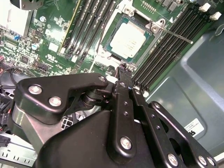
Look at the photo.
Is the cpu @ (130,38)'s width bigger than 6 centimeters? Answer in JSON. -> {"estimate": false}
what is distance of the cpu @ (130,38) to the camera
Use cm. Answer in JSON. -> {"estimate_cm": 20.1}
